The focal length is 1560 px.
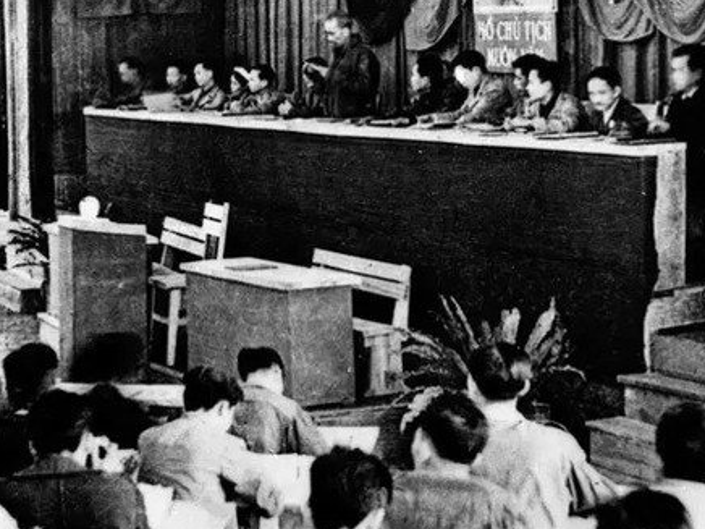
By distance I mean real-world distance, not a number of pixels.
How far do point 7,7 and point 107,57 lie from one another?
0.89 meters

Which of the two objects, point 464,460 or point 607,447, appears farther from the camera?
point 607,447

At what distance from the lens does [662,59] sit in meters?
9.52

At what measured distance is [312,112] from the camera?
9884mm

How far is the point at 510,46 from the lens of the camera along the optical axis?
419 inches

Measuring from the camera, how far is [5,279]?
10502 mm

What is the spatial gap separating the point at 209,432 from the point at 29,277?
646 cm

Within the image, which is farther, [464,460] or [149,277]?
[149,277]

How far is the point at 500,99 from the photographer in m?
8.81

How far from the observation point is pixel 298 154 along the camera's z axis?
9.37 meters

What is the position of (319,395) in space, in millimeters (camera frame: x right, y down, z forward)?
(-157, 619, 7384)

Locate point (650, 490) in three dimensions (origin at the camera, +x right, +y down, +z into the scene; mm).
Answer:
(571, 433, 2988)

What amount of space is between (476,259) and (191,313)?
4.98 ft

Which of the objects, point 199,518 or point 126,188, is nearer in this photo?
point 199,518

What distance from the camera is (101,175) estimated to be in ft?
37.8

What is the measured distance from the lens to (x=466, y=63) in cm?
919

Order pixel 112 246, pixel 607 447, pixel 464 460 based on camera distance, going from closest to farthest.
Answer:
pixel 464 460 < pixel 607 447 < pixel 112 246

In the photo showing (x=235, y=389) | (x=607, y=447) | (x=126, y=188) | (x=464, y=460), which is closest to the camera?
(x=464, y=460)

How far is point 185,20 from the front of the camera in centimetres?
1327

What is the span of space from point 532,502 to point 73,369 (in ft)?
15.1

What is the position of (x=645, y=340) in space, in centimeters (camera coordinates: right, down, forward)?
(136, 35, 722)

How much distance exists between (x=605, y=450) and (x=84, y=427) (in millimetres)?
3528

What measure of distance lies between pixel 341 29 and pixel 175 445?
20.3 feet
